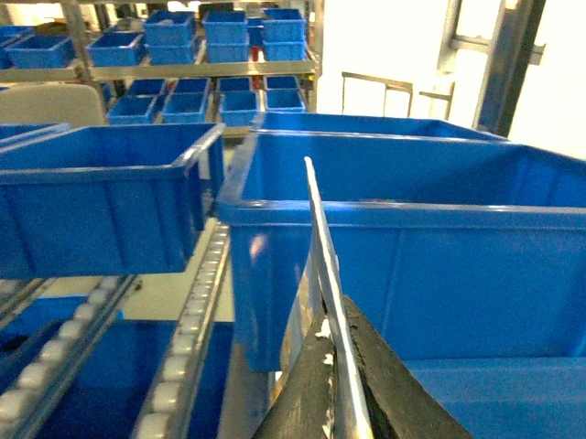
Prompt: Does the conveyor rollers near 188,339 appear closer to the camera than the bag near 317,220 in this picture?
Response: No.

